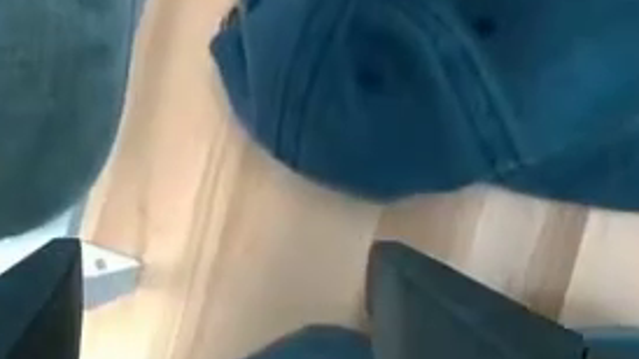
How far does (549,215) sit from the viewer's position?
37.2 centimetres

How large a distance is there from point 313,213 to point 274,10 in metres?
0.108

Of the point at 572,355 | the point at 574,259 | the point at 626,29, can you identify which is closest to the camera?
the point at 572,355

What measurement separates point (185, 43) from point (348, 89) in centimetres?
10.9

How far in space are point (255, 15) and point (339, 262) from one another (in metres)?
0.127

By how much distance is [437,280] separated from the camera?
9.7cm

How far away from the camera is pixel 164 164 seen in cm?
38.1

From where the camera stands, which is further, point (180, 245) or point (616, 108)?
point (180, 245)

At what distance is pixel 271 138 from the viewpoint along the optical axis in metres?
0.333

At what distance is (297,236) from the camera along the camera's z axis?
1.235ft

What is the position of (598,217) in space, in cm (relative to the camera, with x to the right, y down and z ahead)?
(12.1, 1.7, 37.1)

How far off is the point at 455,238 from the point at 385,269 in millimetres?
273

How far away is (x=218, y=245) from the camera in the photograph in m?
0.378

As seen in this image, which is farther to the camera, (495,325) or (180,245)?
(180,245)

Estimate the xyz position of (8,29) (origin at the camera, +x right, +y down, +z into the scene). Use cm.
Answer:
(-8.7, -4.3, 20.0)

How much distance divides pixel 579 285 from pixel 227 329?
162mm

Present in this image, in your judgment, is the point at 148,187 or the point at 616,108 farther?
the point at 148,187

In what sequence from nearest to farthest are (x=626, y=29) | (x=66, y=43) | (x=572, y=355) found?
(x=572, y=355) < (x=66, y=43) < (x=626, y=29)

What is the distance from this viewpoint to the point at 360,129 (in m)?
0.322

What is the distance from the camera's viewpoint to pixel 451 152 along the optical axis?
320mm

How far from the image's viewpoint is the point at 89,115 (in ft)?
0.699

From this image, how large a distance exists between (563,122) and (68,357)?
26.5cm

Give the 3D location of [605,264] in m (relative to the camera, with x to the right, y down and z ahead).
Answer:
(0.123, 0.038, 0.370)
